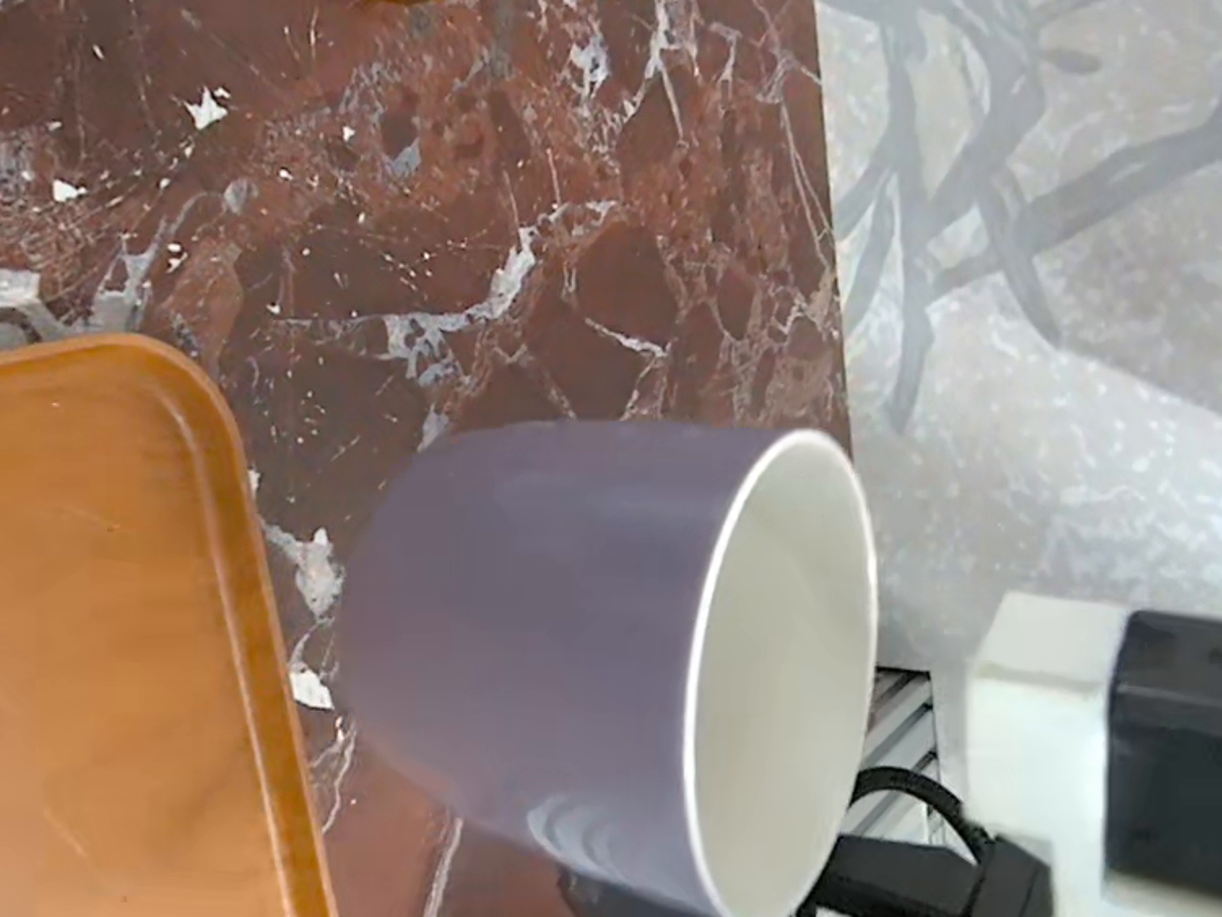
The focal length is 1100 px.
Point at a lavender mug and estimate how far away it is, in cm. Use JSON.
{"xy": [532, 647], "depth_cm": 19.6}
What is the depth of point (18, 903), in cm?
25.8
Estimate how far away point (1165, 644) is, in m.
0.17
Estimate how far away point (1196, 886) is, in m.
0.16
